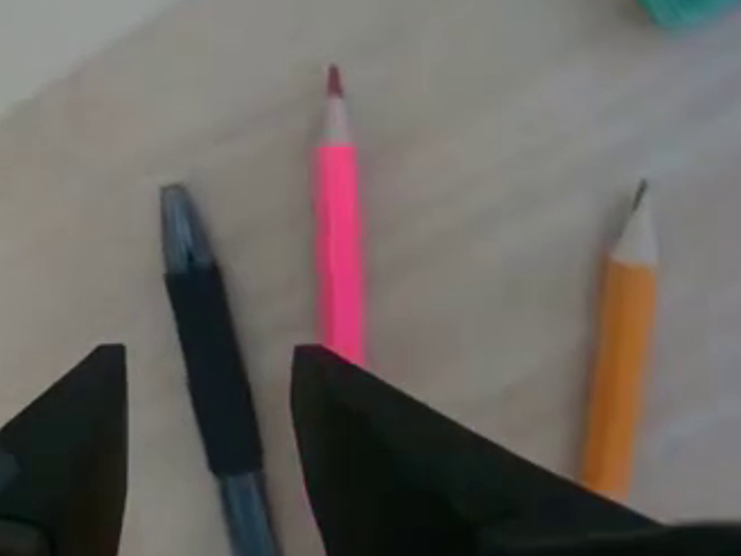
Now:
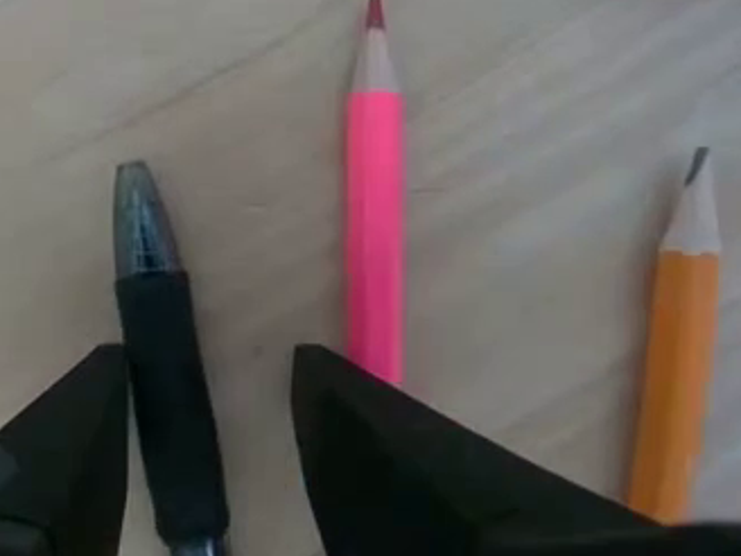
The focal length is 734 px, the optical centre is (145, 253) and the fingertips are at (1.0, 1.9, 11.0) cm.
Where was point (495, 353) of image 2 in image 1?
[469, 342]
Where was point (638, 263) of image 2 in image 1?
[591, 270]
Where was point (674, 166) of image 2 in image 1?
[622, 194]
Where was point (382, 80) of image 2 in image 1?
[340, 137]
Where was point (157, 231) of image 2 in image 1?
[194, 237]
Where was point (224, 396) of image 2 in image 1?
[259, 364]
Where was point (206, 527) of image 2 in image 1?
[247, 466]
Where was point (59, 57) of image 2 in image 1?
[131, 103]
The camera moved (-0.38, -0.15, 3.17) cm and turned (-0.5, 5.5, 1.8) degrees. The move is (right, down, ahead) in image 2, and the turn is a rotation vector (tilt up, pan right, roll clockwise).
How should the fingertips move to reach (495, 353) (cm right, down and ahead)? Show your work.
In image 1: (469, 342)
Lens distortion: small
With the camera's turn undone = (469, 342) rotated by (0.5, -5.5, -1.8) degrees = (390, 324)
Disparity in x = 390 − 495 = -105 px
Pixels from centre = 390 − 145 = 245 px
Depth = (focal length × move right − pixels from centre × move ahead) / disparity = (734 × (-0.38) − 245 × 3.17) / (-105) = (-278.92 − 776.65) / (-105) = -1055.57 / (-105) = 10.1 cm
Right of the camera = (x − centre x) × depth / focal length = (495 − 145) × 10.1 / 734 = 4.8 cm
Down from the camera = (y − centre y) × depth / focal length = (353 − 253) × 10.1 / 734 = 1.4 cm
Offset = (right, down, depth) − fingertips = (4.8, 1.4, 10.1) − (1.0, 1.9, 11.0) = (3.8, -0.5, -0.9) cm
Between the fingers? maybe
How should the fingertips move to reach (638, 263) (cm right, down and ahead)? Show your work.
In image 1: (591, 270)
Lens distortion: small
With the camera's turn undone = (591, 270) rotated by (0.5, -5.5, -1.8) degrees = (500, 251)
Disparity in x = 500 − 638 = -138 px
Pixels from centre = 500 − 145 = 355 px
Depth = (focal length × move right − pixels from centre × move ahead) / disparity = (734 × (-0.38) − 355 × 3.17) / (-138) = (-278.92 − 1125.35) / (-138) = -1404.27 / (-138) = 10.2 cm
Right of the camera = (x − centre x) × depth / focal length = (638 − 145) × 10.2 / 734 = 6.9 cm
Down from the camera = (y − centre y) × depth / focal length = (263 − 253) × 10.2 / 734 = 0.1 cm
Offset = (right, down, depth) − fingertips = (6.9, 0.1, 10.2) − (1.0, 1.9, 11.0) = (5.9, -1.8, -0.8) cm
Between the fingers? no
